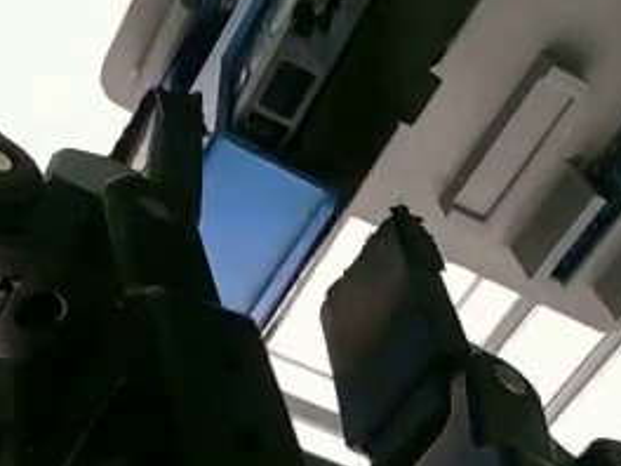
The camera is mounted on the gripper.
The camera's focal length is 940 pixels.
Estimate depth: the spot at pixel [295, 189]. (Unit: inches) around 5.6 inches
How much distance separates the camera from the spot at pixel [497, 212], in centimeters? around 31.1 centimeters
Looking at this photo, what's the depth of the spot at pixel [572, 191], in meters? around 0.308 meters
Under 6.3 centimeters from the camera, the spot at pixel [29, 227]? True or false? false
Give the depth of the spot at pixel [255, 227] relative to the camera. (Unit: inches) around 5.7 inches
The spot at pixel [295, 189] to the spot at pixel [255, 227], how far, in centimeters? around 0.9 centimeters
